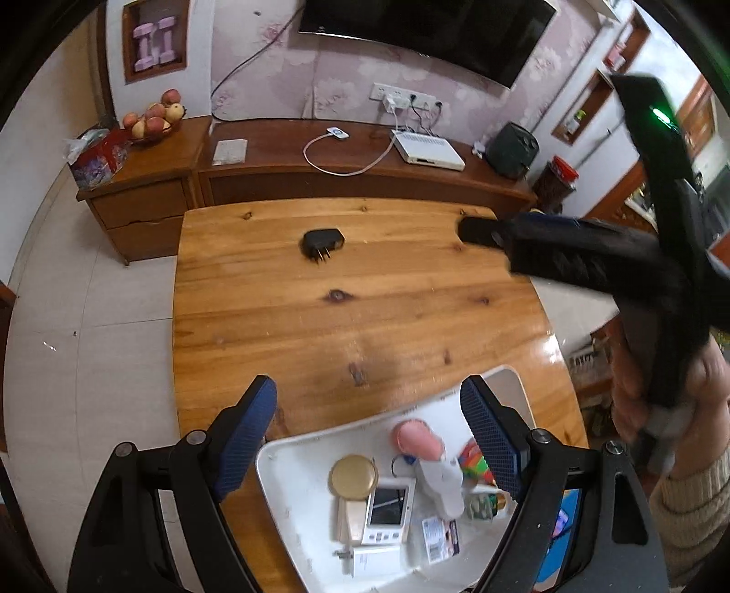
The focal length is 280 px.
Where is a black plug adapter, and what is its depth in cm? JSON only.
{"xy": [322, 243], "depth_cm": 38.5}
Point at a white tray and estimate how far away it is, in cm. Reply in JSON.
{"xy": [292, 493], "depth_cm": 25.2}
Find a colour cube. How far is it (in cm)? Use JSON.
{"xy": [474, 461], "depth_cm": 28.0}
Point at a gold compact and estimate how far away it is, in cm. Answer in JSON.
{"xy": [354, 477], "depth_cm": 25.5}
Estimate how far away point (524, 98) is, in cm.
107.2
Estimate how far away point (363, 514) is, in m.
0.232
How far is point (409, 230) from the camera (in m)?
0.478
